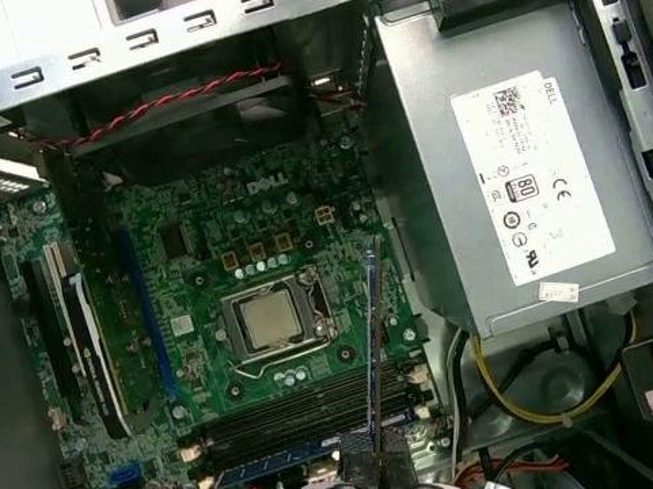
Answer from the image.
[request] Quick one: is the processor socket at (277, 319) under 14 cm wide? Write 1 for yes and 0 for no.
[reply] 1
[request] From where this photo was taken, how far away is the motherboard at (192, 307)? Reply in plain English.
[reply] The distance between the lens and the motherboard at (192, 307) is 34.9 cm.
